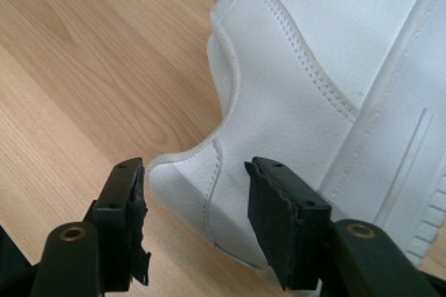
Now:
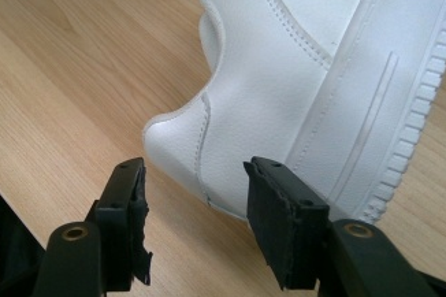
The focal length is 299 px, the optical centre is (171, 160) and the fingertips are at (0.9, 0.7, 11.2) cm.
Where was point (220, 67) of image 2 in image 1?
[234, 110]
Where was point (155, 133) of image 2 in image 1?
[160, 175]
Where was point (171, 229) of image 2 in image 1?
[172, 258]
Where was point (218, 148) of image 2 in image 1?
[229, 198]
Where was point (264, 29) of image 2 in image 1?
[284, 72]
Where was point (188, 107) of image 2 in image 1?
[197, 151]
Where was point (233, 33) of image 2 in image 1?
[249, 72]
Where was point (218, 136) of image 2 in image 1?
[229, 186]
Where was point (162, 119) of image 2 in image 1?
[168, 160]
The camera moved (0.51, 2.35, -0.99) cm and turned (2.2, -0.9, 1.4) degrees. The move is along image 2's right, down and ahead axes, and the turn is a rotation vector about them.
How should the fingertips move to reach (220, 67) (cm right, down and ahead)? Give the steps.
In image 1: (234, 110)
Lens distortion: small
With the camera's turn undone = (234, 110) rotated by (-2.2, 0.9, -1.4) degrees = (237, 120)
Disparity in y = 120 − 67 = 53 px
Pixels from centre = 120 − 160 = -40 px
Depth = (focal length × move down − pixels from centre × move ahead) / disparity = (299 × 2.35 − (-40) × (-0.99)) / 53 = (702.65 − 39.6) / 53 = 663.05 / 53 = 12.5 cm
Right of the camera = (x − centre x) × depth / focal length = (220 − 171) × 12.5 / 299 = 2.0 cm
Down from the camera = (y − centre y) × depth / focal length = (67 − 160) × 12.5 / 299 = -3.9 cm
From the fingertips = (right, down, depth) − fingertips = (2.0, -3.9, 12.5) − (0.9, 0.7, 11.2) = (1.1, -4.6, 1.3) cm
Would the fingertips close on that exact spot? no
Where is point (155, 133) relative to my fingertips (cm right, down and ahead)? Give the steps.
In image 1: (160, 175)
Lens distortion: small
With the camera's turn undone = (160, 175) rotated by (-2.2, 0.9, -1.4) degrees = (165, 187)
Disparity in y = 187 − 133 = 54 px
Pixels from centre = 187 − 160 = 27 px
Depth = (focal length × move down − pixels from centre × move ahead) / disparity = (299 × 2.35 − 27 × (-0.99)) / 54 = (702.65 − (-26.73)) / 54 = 729.38 / 54 = 13.5 cm
Right of the camera = (x − centre x) × depth / focal length = (155 − 171) × 13.5 / 299 = -0.7 cm
Down from the camera = (y − centre y) × depth / focal length = (133 − 160) × 13.5 / 299 = -1.2 cm
From the fingertips = (right, down, depth) − fingertips = (-0.7, -1.2, 13.5) − (0.9, 0.7, 11.2) = (-1.6, -1.9, 2.3) cm
Would the fingertips close on that exact spot? no
